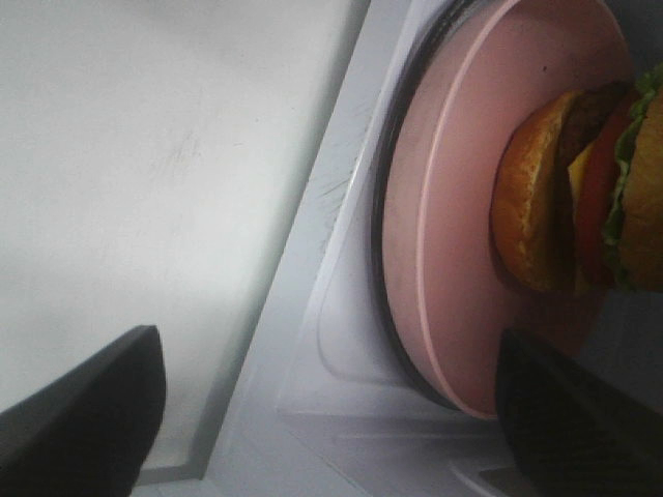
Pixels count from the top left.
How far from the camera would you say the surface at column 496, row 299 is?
Somewhere near 28.3 cm.
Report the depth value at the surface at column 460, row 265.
26.2 cm or so.
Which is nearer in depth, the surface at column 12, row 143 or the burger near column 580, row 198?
The closer one is the surface at column 12, row 143.
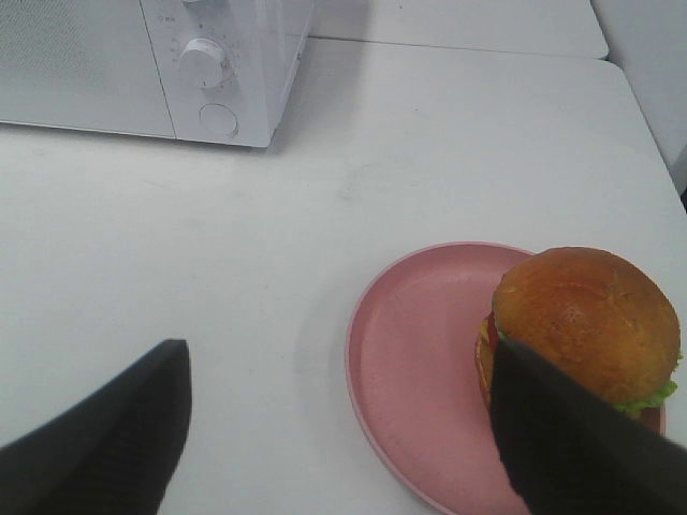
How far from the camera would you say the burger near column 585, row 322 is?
Somewhere near 27.2 cm.
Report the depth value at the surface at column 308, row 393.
37.1 cm or so.
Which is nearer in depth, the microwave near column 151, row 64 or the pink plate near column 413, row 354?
The closer one is the pink plate.
